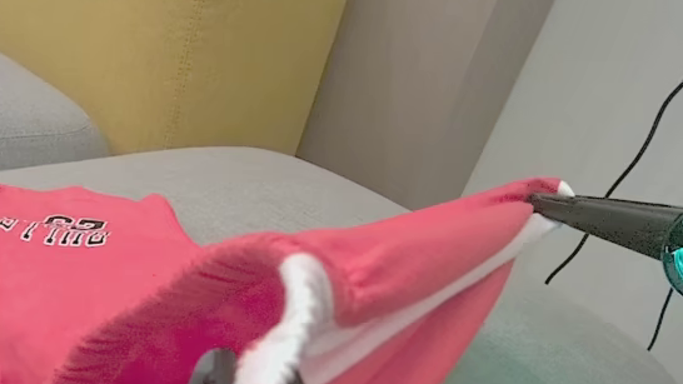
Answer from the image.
> Is the point at (228, 34) nearer to the camera than the point at (262, 202), or the other way round? Use a full sentence.
Comparing the point at (262, 202) and the point at (228, 34), the smaller distance from the camera belongs to the point at (262, 202).
> Is the point at (492, 354) nearer to the camera than the point at (4, 198), or the other way round? Use a full sentence.
Comparing the point at (4, 198) and the point at (492, 354), the smaller distance from the camera belongs to the point at (4, 198).
> Is the point at (48, 275) nearer to the camera than the point at (328, 100), or the other way round? Use a full sentence.
Comparing the point at (328, 100) and the point at (48, 275), the smaller distance from the camera belongs to the point at (48, 275).
> what depth is the point at (297, 106) at
Use a full sentence.
The distance between the lens and the point at (297, 106) is 88.9 cm.
> What is the direct line distance between the point at (297, 106) and the point at (492, 354)? Use a full sentence.
The actual distance between the point at (297, 106) and the point at (492, 354) is close to 56.2 cm.
